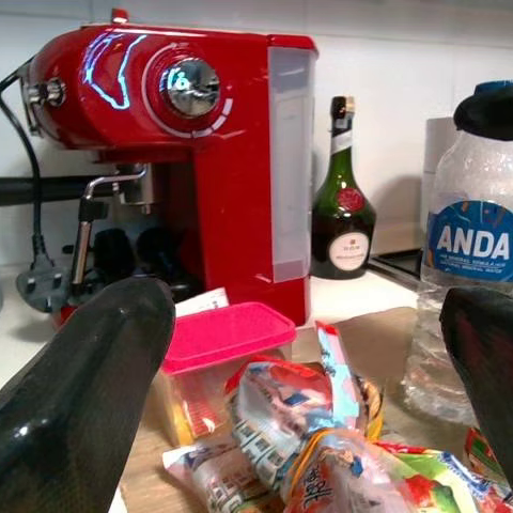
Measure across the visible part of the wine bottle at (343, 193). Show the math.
True size ≈ 23.2 cm
Opposite edges: (342, 278), (346, 98)
Size in the image = sqrt((346 - 342)^2 + (278 - 98)^2) = 180 px
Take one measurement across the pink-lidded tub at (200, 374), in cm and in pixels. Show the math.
True size ≈ 9.7 cm
Opposite edges: (165, 413), (264, 305)
Size in the image = sqrt((264 - 165)^2 + (413 - 305)^2) = 147 px
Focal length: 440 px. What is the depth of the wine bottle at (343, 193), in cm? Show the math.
Depth = focal length * true size / size in the image = 440 * 23.2 / 180 = 56.7 cm
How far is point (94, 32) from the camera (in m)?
0.32
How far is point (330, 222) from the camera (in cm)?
56.0
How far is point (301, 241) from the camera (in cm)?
43.1
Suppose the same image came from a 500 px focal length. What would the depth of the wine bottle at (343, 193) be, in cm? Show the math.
Depth = focal length * true size / size in the image = 500 * 23.2 / 180 = 64.4 cm
